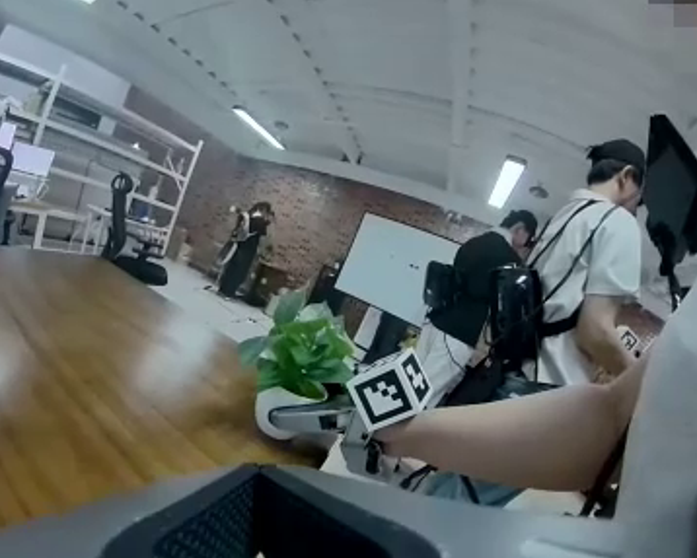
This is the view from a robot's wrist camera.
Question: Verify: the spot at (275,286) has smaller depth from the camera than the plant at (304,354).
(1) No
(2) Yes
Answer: (1) No

